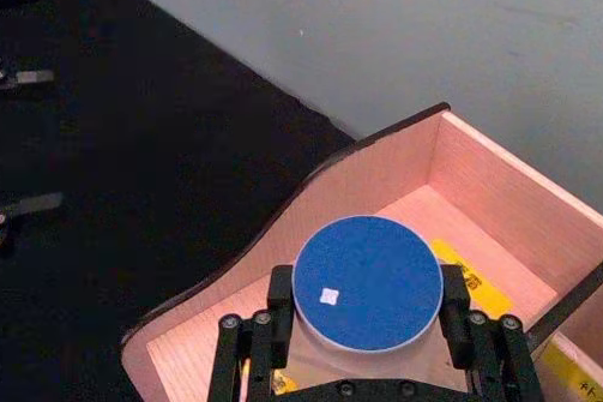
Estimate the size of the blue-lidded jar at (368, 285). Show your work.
Actual span ≈ 4.6 cm
Edge pixels: (293, 285), (442, 285)
Apparent span = 442 − 293 = 149 px
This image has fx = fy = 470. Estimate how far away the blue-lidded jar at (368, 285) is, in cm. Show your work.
Depth = focal length × actual span ÷ apparent span = 470 × 4.6 ÷ 149 = 14.5 cm
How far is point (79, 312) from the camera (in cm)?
30.3
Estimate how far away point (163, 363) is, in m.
0.20
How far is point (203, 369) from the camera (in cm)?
19.7
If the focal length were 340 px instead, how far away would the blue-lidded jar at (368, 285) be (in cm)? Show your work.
Depth = focal length × actual span ÷ apparent span = 340 × 4.6 ÷ 149 = 10.5 cm
